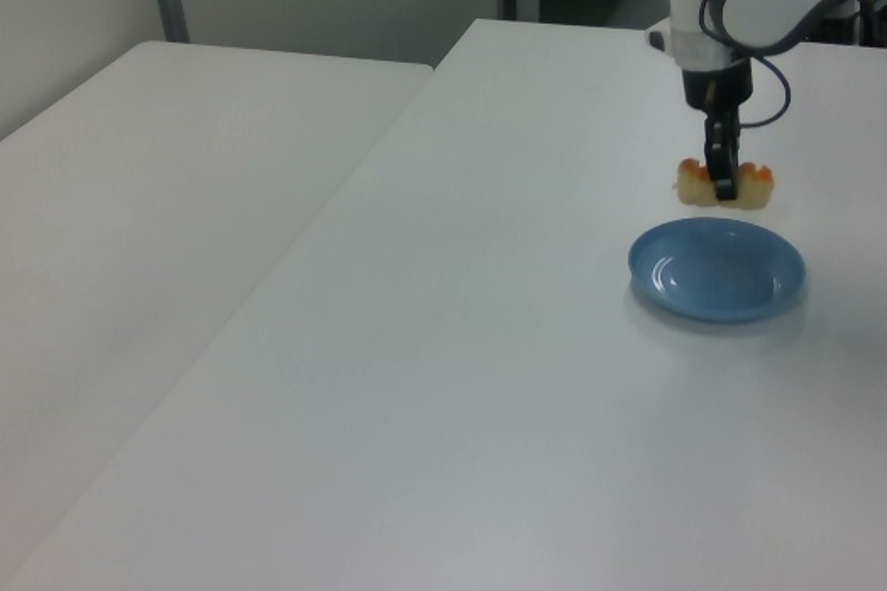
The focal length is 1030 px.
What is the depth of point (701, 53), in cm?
110.8
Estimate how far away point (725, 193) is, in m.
1.222
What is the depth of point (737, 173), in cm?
126.2
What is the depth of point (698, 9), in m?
1.082
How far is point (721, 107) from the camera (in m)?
1.149
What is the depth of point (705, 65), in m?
1.116
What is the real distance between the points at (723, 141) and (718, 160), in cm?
3.4
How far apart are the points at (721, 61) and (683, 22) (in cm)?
6.0
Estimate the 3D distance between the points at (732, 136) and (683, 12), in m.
0.167
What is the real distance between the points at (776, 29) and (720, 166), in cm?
23.2
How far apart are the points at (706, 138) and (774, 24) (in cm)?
24.5
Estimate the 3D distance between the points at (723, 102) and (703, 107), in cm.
2.3
